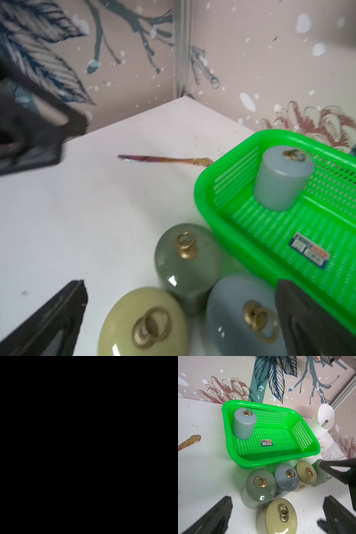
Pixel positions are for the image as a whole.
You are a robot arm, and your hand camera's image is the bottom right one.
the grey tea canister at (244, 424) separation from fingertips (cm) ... 29.7
